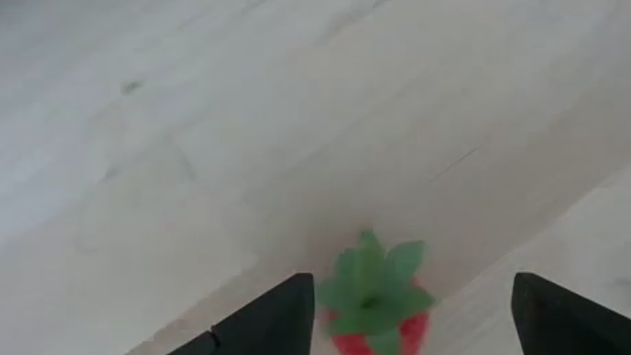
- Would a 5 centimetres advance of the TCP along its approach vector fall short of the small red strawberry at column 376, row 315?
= no
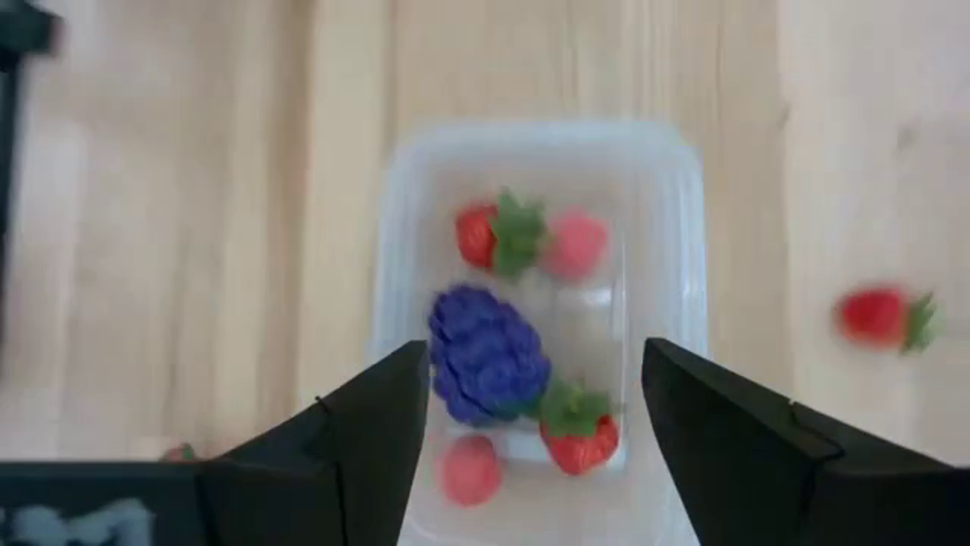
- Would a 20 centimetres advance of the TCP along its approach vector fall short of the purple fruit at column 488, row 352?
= no
